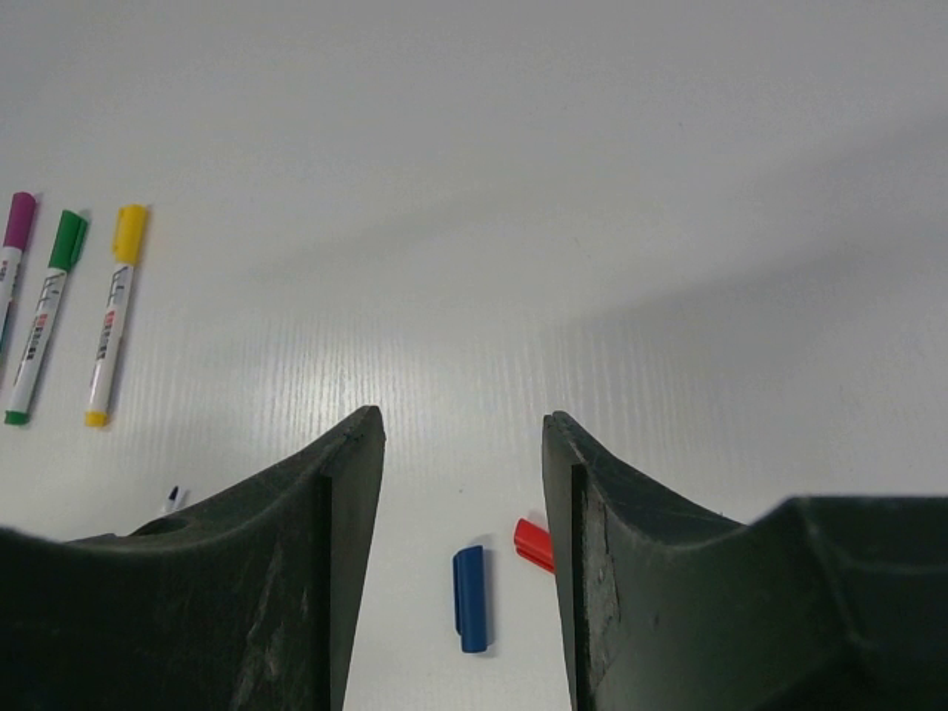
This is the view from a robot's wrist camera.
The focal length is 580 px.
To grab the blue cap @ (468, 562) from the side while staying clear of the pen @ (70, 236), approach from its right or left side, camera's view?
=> right
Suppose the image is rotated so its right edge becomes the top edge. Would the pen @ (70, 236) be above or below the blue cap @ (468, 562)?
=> below
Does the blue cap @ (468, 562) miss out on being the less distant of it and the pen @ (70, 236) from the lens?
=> no
